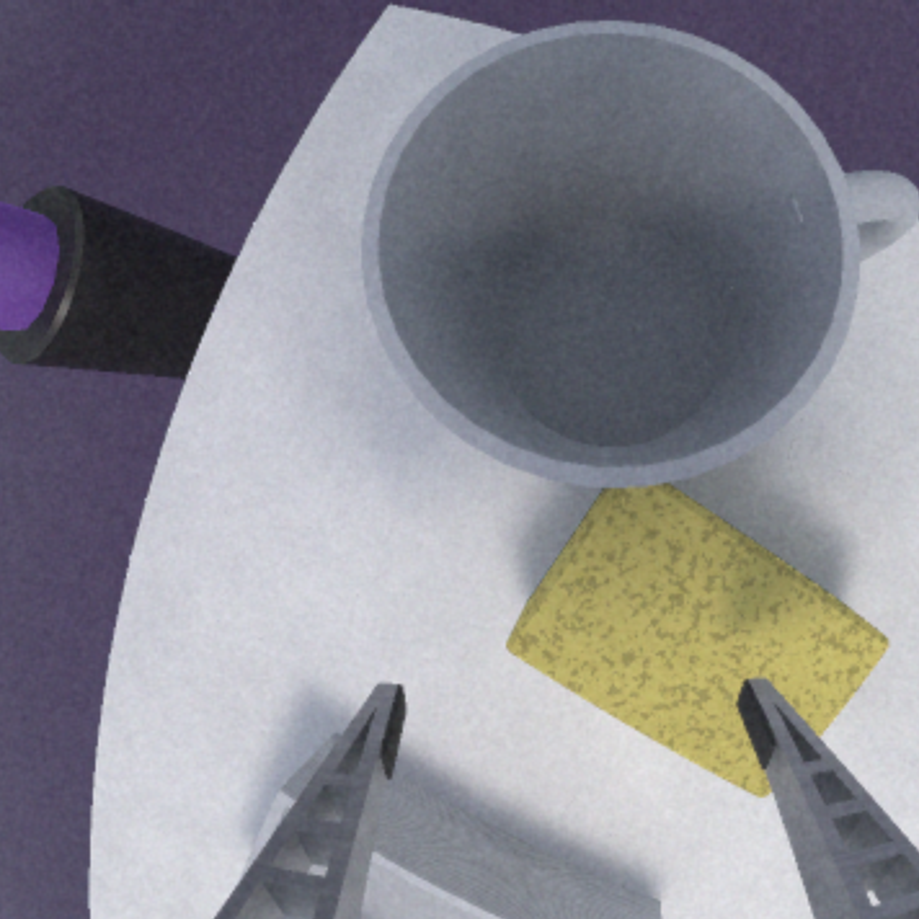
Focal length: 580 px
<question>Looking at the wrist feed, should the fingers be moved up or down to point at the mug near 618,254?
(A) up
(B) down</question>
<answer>A</answer>
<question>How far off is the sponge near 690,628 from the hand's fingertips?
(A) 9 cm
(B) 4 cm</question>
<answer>B</answer>
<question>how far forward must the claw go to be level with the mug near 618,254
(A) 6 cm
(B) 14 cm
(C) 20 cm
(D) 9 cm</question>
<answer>D</answer>
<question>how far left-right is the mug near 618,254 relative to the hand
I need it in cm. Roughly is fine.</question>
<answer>right: 2 cm</answer>
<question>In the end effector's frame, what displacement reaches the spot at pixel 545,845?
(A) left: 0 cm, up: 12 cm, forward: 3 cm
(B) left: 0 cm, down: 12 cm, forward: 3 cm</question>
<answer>B</answer>
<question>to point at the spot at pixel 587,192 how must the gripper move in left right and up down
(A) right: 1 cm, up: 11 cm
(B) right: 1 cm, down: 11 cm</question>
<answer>A</answer>
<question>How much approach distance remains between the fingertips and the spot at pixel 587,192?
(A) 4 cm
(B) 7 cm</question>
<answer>B</answer>
